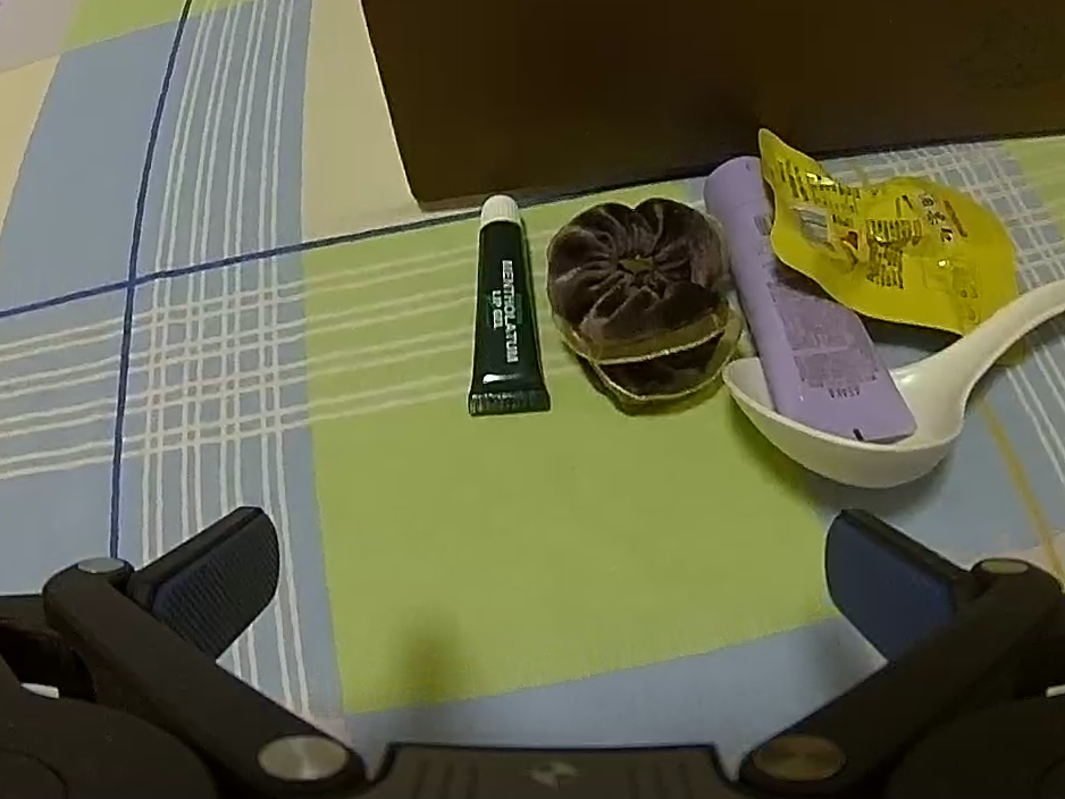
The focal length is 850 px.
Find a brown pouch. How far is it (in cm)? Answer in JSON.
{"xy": [642, 299], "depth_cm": 24.6}
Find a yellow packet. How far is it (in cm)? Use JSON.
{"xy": [887, 247], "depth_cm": 26.8}
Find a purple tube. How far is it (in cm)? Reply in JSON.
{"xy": [807, 314], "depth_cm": 25.0}
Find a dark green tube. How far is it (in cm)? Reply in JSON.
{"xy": [508, 318], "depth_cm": 27.4}
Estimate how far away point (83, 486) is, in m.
0.255
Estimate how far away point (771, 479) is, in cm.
24.7
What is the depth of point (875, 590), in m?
0.116
